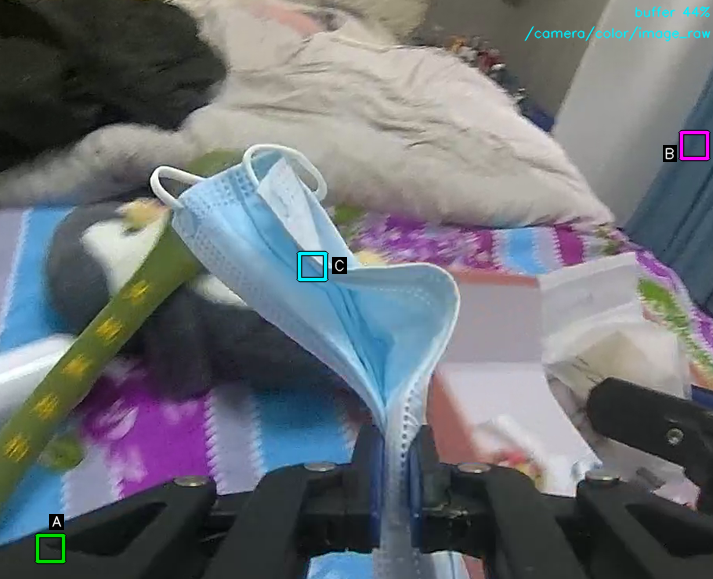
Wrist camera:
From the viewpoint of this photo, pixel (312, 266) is 16.1 cm away.
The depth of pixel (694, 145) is 219.4 cm.
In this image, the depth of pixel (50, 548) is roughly 6.7 cm.
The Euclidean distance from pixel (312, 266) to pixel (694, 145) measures 258.6 cm.
